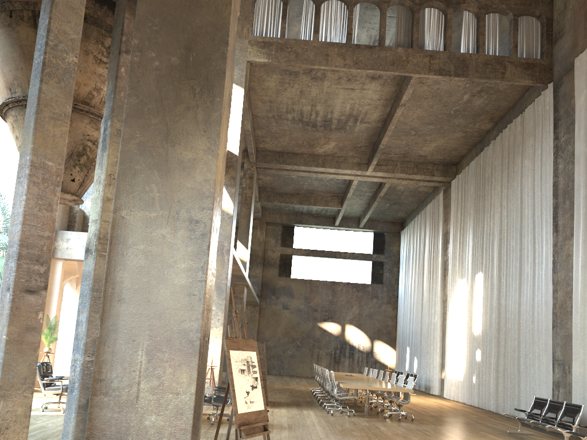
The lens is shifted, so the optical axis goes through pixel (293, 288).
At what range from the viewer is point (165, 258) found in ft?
17.8

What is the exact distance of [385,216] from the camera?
28541mm

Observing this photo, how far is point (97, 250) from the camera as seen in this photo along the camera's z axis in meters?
6.54

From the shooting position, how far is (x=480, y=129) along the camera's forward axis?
1713cm

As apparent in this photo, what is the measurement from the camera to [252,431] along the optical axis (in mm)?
5383

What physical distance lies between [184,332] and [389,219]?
2505 cm

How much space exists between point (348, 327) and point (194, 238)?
24.1 meters

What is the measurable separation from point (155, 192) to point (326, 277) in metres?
52.6

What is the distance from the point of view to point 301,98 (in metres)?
16.0

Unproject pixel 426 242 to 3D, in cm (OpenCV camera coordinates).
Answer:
(621, -212, 2349)

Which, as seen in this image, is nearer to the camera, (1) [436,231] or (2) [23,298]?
(2) [23,298]

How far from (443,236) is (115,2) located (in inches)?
652

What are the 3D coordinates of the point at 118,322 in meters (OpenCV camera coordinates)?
(-1.85, 0.36, 5.34)

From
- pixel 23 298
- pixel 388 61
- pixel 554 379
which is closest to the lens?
pixel 23 298

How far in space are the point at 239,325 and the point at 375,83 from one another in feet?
32.4

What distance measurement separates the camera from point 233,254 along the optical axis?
13.4 meters

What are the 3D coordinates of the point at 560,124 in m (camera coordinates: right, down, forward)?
(6.67, -4.10, 12.59)

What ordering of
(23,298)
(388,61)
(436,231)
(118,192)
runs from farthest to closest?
(436,231) → (388,61) → (118,192) → (23,298)

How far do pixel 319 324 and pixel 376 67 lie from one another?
17.8 meters

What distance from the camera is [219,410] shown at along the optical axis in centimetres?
1124

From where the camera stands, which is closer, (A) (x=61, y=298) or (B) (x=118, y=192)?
(B) (x=118, y=192)

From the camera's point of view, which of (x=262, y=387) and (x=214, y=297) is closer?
(x=262, y=387)

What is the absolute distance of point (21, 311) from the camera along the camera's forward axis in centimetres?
465
